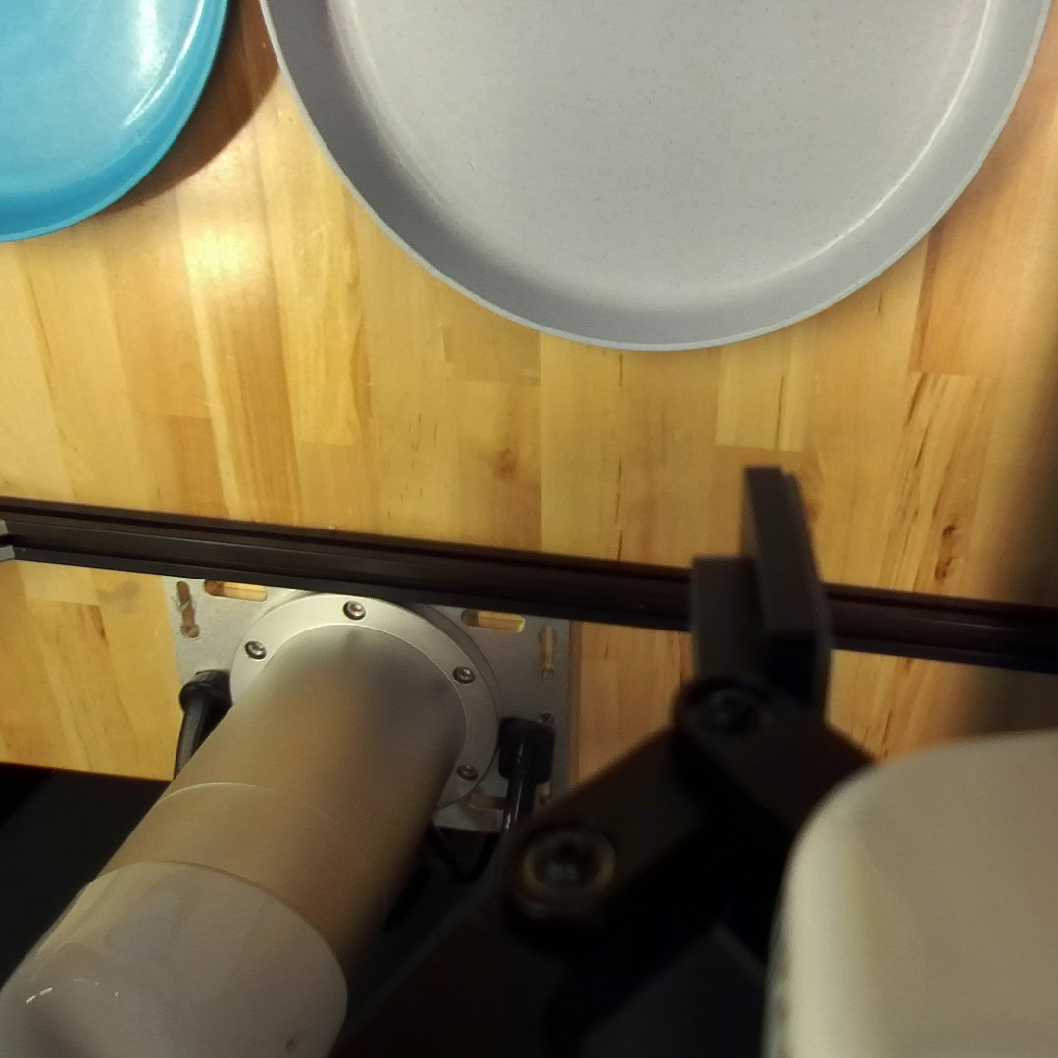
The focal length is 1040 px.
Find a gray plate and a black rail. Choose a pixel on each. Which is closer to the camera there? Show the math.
Gray plate: at (656, 325), depth: about 38.3 cm
Black rail: at (520, 568), depth: about 44.2 cm
Comparison: 38.3 < 44.2
Answer: gray plate
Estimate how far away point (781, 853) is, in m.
0.09
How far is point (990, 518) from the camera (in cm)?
41.7
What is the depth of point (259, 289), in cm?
40.9
